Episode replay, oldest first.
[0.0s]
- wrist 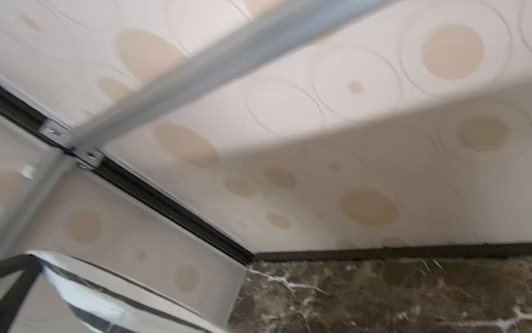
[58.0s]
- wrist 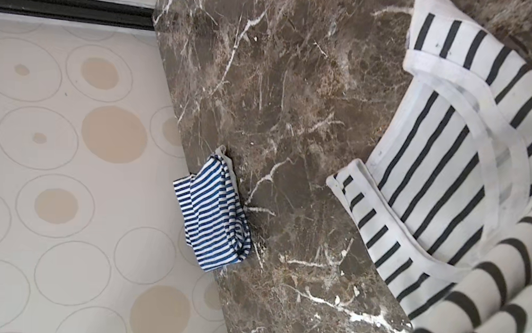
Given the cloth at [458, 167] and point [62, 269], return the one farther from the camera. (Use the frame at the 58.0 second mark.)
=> point [62, 269]
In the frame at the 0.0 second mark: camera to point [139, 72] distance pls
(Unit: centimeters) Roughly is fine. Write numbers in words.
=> fifty-three centimetres
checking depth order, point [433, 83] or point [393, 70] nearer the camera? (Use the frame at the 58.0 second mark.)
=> point [433, 83]
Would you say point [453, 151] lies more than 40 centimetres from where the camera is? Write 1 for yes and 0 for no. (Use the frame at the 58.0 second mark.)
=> 0
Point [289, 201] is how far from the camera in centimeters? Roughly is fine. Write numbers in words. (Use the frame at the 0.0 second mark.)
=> sixty-six centimetres
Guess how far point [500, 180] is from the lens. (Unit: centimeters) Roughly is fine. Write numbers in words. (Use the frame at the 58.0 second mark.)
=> twenty centimetres
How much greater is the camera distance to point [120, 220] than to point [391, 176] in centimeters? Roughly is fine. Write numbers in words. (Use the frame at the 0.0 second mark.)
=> thirty centimetres
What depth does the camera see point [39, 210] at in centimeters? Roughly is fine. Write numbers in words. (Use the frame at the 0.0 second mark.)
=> seventy centimetres
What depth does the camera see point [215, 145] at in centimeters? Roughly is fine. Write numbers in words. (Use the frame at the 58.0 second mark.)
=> sixty-three centimetres
